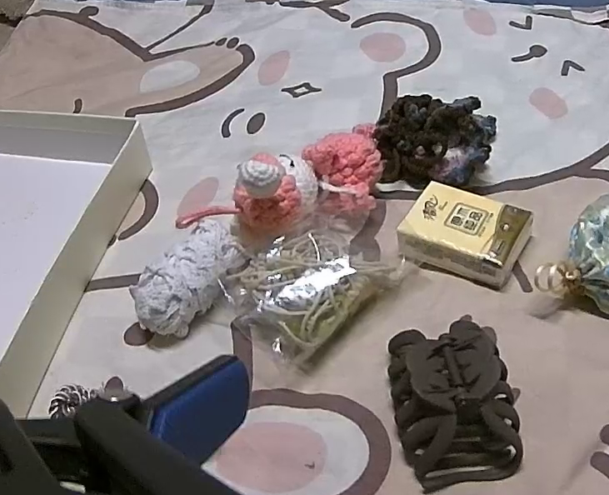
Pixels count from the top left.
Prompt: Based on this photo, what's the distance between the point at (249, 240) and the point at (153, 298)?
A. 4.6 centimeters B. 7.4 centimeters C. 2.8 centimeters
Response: B

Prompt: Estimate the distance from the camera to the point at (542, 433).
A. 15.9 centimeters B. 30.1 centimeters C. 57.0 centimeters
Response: B

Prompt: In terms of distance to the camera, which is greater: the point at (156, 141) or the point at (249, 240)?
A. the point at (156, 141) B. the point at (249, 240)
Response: A

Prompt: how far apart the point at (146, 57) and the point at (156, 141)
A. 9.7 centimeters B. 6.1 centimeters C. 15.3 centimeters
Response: C

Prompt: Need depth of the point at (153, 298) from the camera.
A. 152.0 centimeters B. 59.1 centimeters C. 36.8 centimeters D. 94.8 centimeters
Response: C

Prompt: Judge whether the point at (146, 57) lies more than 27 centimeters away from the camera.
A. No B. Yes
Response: B

